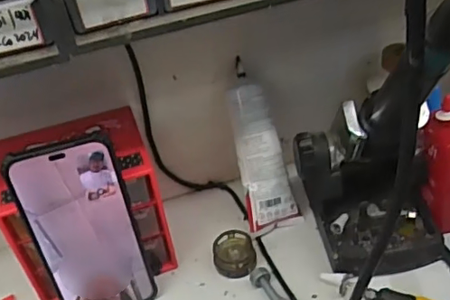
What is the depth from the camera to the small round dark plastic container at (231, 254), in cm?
50.3
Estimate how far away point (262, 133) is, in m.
0.501
